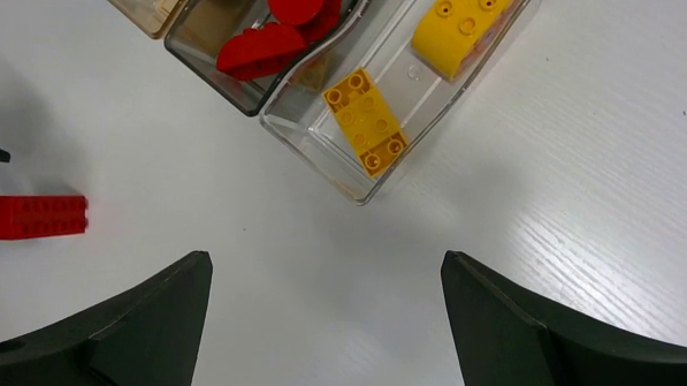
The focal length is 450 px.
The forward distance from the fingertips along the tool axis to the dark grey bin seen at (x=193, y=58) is 6.8 inches.
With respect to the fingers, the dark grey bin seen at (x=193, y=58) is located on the left.
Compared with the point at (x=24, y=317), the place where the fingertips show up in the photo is higher.
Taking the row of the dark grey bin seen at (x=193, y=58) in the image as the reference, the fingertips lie below it.
